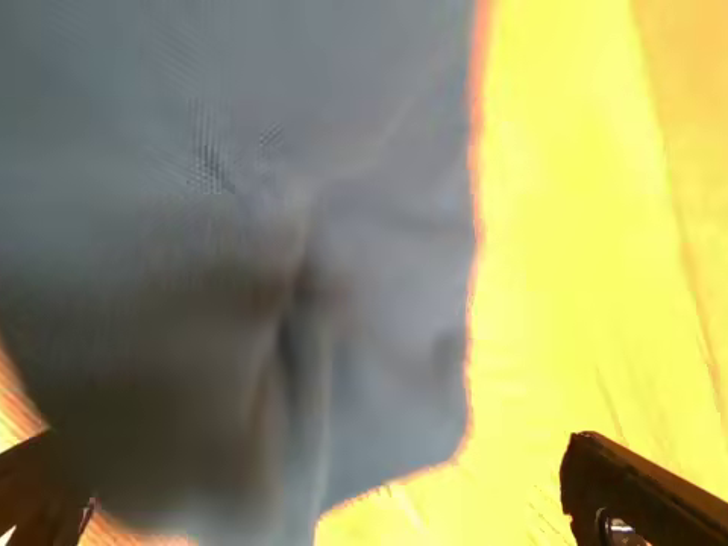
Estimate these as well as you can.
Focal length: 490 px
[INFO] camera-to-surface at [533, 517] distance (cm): 43.7
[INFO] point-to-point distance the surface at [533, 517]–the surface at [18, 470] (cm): 45.6
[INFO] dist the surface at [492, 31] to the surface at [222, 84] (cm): 19.0
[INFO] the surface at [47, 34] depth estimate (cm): 18.8
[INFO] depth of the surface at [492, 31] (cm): 32.6
